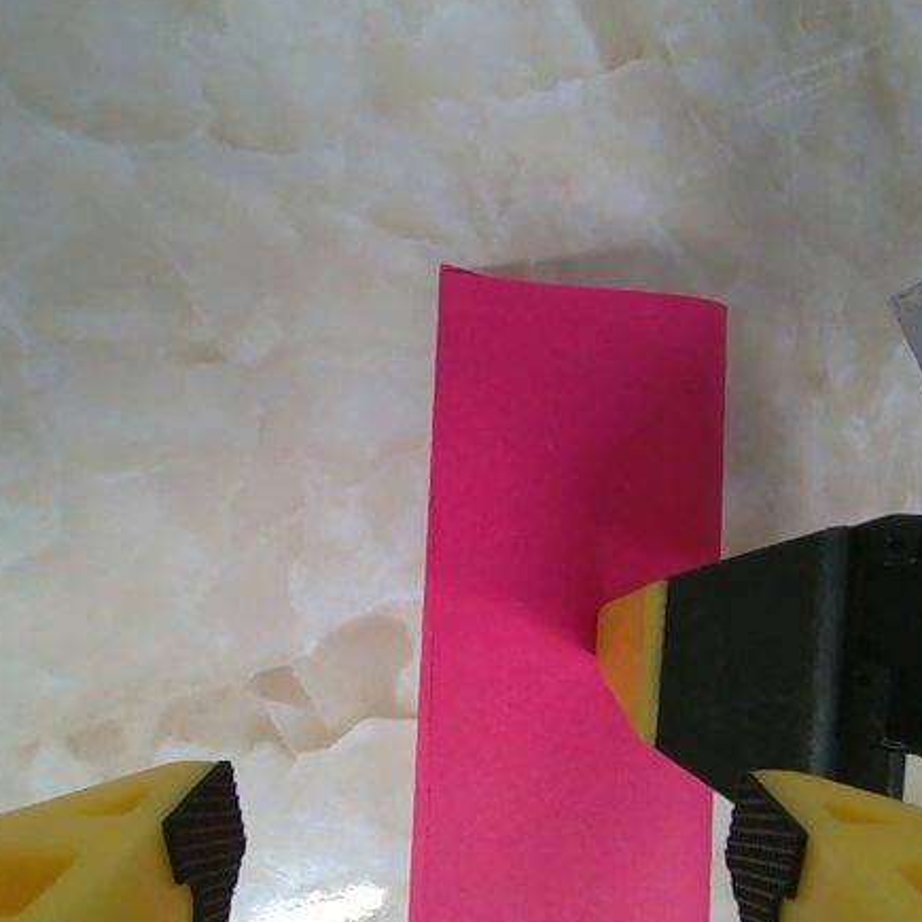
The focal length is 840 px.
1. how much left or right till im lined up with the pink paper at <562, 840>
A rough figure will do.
My estimate is 21 millimetres to the right.
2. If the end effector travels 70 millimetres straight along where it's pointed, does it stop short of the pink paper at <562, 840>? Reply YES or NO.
YES.
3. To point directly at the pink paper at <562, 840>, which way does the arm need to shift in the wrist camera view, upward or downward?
Head down to aim at the pink paper at <562, 840>.
